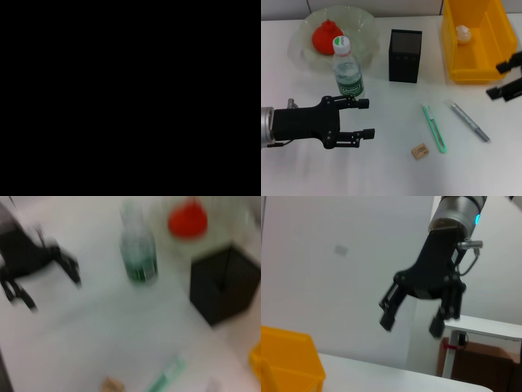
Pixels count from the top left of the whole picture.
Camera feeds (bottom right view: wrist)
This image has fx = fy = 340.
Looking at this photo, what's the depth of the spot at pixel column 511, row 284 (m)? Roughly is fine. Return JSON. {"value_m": 2.6}
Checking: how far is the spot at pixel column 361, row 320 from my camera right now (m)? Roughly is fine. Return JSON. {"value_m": 0.8}
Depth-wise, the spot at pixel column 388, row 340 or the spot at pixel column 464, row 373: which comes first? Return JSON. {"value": "spot at pixel column 388, row 340"}
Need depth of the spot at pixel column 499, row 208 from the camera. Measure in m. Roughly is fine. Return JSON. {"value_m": 2.5}
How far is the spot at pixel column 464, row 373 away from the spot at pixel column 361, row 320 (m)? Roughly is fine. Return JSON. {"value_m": 1.8}
